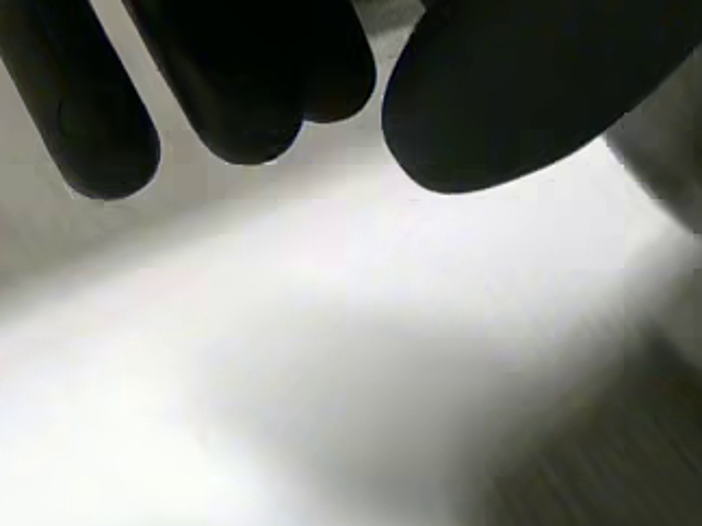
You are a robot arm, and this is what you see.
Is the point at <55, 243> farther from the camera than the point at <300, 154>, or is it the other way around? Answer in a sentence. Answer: Between the point at <55, 243> and the point at <300, 154>, the greater distance from the camera belongs to the point at <300, 154>.
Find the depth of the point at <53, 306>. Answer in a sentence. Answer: As far as I can tell, the point at <53, 306> is 579 millimeters from the camera.
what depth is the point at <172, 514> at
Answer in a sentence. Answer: The depth of the point at <172, 514> is 326 millimeters.
